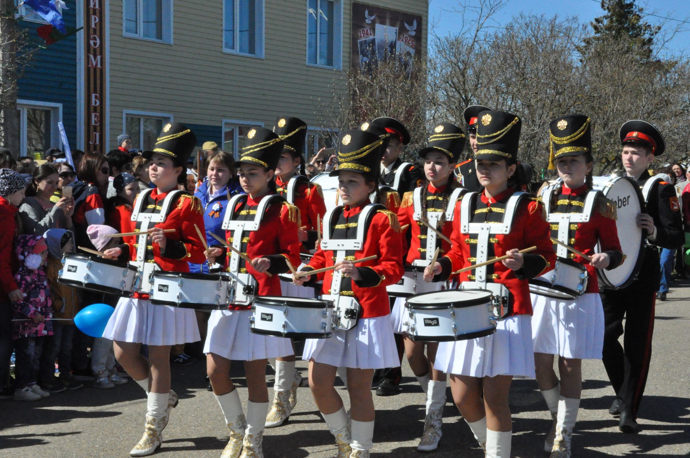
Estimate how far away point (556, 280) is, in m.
4.871
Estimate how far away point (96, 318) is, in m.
6.461
